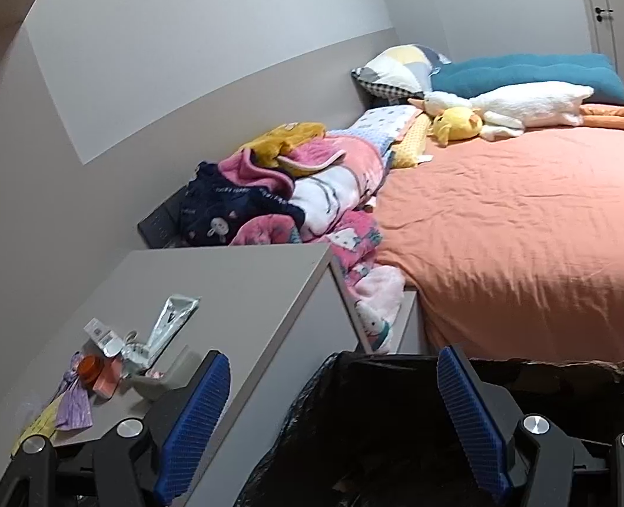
**Question:** distance from camera to the point at x=53, y=255? [mm] A rough figure will do. Don't use digits.
**Answer:** Five hundred seventy-four millimetres.

**Question:** Distance of the point at x=397, y=273 from the lens? [mm] A rough figure will do. Don't use digits.
**Answer:** Eight hundred thirteen millimetres.

**Question:** What's the length of the vector from the point at x=408, y=314 to the point at x=513, y=97? [mm] A rough figure will do. Don't use digits.
**Answer:** One thousand one hundred nineteen millimetres.

**Question:** Is distance camera to the point at x=564, y=448 smaller than 40 millimetres? Reply YES or NO.
**Answer:** NO.

**Question:** Answer this for the image: the point at x=311, y=10 closer to the camera than the point at x=542, y=297? Reply YES or NO.
**Answer:** NO.

